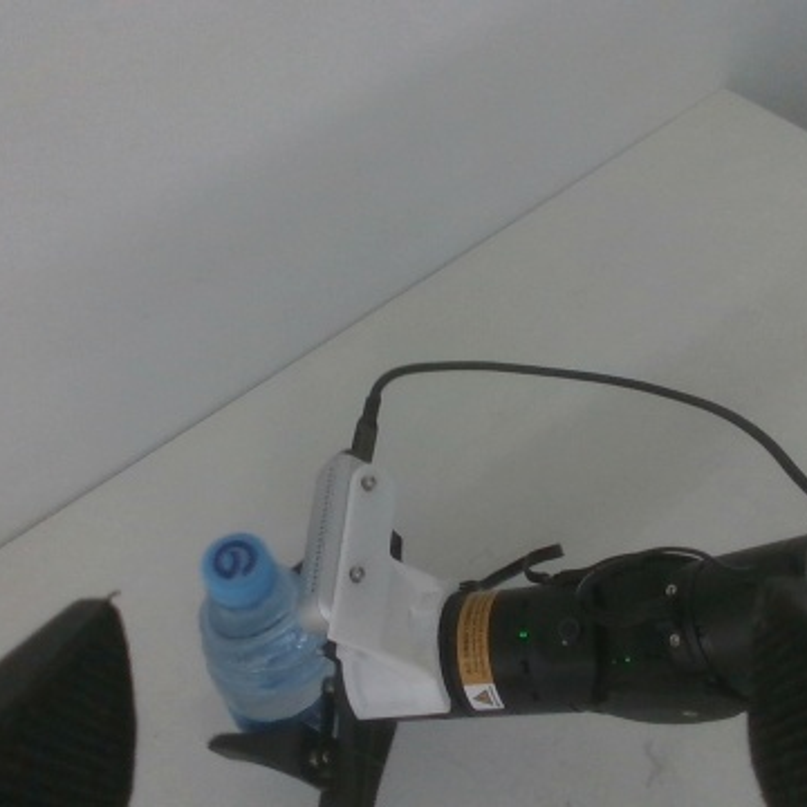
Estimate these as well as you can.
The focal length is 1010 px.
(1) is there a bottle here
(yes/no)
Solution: Yes.
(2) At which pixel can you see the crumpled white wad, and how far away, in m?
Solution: I can't find the crumpled white wad in this picture.
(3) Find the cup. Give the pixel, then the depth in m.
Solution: I can't find the cup in this picture.
